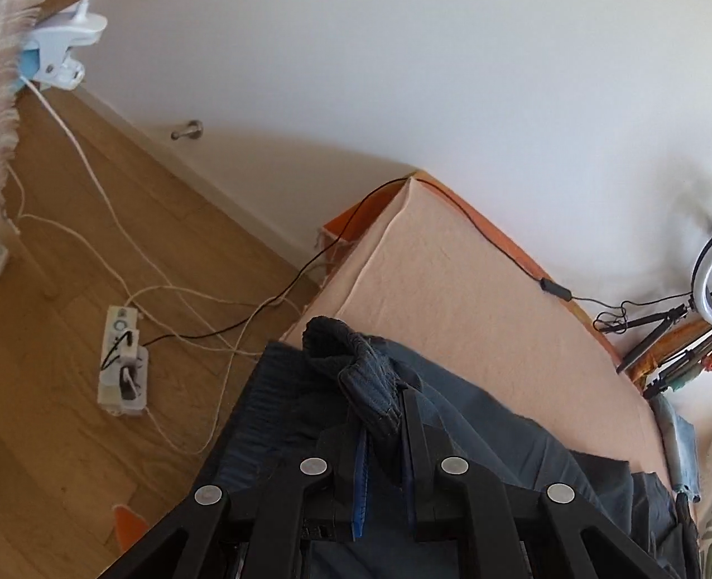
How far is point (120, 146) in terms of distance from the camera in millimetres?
626

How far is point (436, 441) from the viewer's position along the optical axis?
0.273 feet

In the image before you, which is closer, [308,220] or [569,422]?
[569,422]

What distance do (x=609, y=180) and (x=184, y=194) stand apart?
79.9 centimetres

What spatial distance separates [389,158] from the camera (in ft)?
1.738

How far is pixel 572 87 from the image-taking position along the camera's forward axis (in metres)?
0.371

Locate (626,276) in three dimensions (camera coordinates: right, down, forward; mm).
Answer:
(484, -33, 483)

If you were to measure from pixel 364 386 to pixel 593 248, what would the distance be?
1.843ft

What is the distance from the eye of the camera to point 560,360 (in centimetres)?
35.8

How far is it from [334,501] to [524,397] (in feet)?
0.856

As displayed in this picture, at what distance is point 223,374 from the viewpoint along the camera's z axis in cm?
48.4

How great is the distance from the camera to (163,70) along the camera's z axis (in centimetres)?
54.3

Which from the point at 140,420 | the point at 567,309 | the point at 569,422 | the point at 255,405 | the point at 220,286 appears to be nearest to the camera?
the point at 255,405

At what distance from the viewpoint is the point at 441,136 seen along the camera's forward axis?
0.485 metres

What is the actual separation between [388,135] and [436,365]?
0.422 metres

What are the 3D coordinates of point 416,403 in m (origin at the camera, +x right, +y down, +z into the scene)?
(0.019, 0.036, 0.103)

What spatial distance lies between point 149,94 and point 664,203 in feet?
3.404

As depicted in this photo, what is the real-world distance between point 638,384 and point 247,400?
2.463 feet

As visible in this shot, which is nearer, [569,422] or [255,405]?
[255,405]

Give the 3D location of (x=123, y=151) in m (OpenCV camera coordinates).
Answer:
(-0.550, -0.330, 0.626)

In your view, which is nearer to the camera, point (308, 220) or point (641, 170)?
point (641, 170)

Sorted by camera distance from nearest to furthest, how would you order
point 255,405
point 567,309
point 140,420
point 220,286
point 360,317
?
1. point 255,405
2. point 360,317
3. point 140,420
4. point 567,309
5. point 220,286

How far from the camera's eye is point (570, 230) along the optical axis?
0.487m
